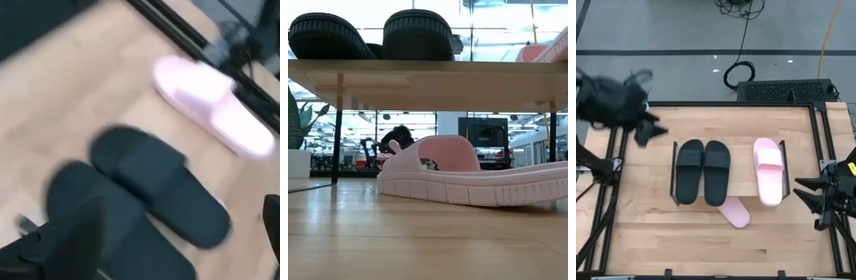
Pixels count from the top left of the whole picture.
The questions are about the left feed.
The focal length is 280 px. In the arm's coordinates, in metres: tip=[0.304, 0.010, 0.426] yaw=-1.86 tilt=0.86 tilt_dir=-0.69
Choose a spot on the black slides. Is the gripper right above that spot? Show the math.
Black slides: pixel (140, 211)
Spot straight below the gripper: (63, 267)
Offset right in the picture ≈ 0.063 m
Offset up in the picture ≈ 0.058 m
Picture right, in the arm's axes = (cos(yaw), sin(yaw)) = (cos(-1.86), sin(-1.86)) = (-0.285, -0.958)
Picture up, in the arm's axes = (-sin(yaw), cos(yaw)) = (0.958, -0.285)
Move = offset right × picture right + offset up × picture up = 0.063 × (-0.285, -0.958) + 0.058 × (0.958, -0.285) = (0.038, -0.077) m
Target = tip + move = (0.304, 0.010) + (0.038, -0.077) = (0.342, -0.067) m
Distance to move = √(0.038² + (-0.077)²) = 0.086 m
Lined up (within 0.02 m)? 0.086 ≥ 0.02, so no
